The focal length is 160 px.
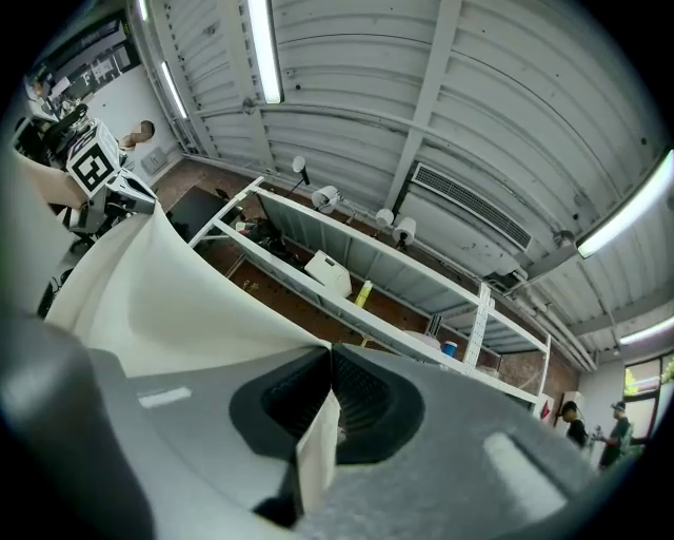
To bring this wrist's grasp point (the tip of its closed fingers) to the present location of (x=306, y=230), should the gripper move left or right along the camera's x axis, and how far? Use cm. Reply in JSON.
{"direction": "left", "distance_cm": 22.8}

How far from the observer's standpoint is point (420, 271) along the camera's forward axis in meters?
0.85

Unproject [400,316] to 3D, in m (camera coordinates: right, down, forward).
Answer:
(0.597, 0.452, 1.347)

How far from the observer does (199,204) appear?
1343 mm

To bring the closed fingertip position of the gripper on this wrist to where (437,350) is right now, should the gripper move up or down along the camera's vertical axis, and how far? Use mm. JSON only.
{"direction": "down", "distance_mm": 366}

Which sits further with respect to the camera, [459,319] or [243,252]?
[243,252]

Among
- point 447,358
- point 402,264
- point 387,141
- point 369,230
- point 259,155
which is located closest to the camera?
point 447,358

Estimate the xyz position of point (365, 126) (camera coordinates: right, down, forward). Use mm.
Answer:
(283, -1297, 1158)

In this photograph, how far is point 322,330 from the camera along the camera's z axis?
1303 millimetres

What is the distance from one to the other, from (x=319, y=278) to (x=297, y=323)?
27.00 inches

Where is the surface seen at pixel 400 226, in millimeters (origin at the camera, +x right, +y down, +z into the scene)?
(465, -292, 1059)

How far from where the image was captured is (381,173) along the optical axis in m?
1.50

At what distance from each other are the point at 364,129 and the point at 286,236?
52.13 inches

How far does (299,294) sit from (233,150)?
306.9cm

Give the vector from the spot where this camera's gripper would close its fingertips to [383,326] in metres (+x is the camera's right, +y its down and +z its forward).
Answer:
(0.243, 0.234, 0.618)

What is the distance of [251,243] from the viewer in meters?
0.92

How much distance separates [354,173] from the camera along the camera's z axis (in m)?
1.68

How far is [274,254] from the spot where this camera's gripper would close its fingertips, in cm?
85.2

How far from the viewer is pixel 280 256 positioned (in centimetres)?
87.7

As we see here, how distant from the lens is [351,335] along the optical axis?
4.218 ft

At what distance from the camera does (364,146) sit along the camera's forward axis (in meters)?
1.34

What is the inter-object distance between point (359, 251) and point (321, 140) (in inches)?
55.37

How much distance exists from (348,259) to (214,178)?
288.0 centimetres

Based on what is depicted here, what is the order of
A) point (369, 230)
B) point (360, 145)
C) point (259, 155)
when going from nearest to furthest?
point (360, 145)
point (369, 230)
point (259, 155)

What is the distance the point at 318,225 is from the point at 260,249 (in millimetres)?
441

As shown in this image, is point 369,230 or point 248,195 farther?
point 369,230

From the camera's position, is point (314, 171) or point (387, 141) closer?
point (387, 141)
